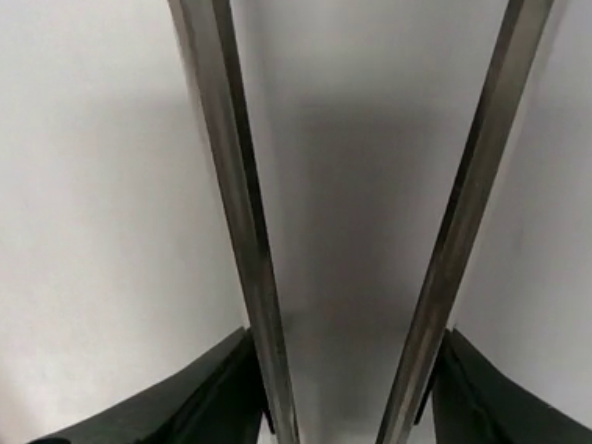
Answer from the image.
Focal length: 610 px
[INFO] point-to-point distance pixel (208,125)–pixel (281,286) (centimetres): 5.1
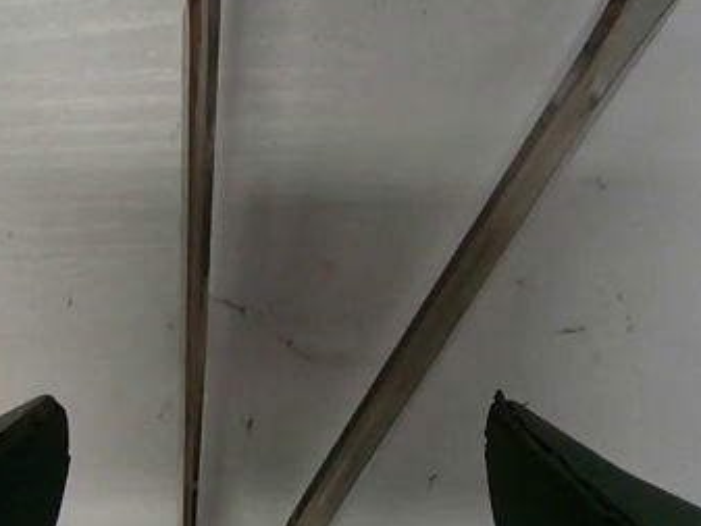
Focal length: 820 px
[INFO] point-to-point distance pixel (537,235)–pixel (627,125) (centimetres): 2.9
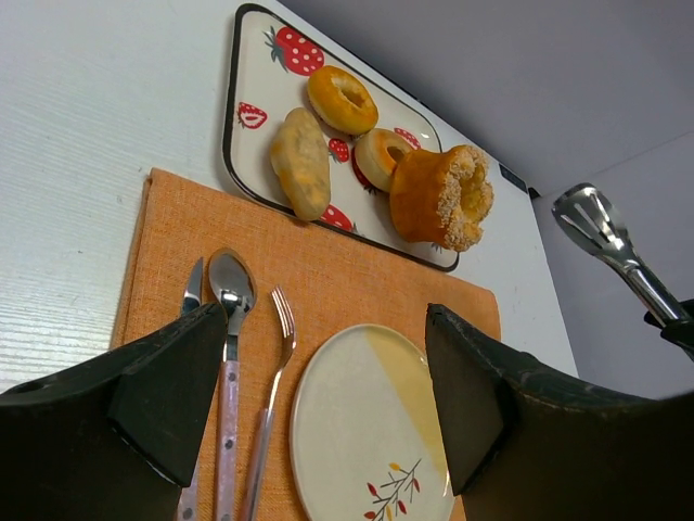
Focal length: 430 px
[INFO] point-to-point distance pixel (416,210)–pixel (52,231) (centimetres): 34.5
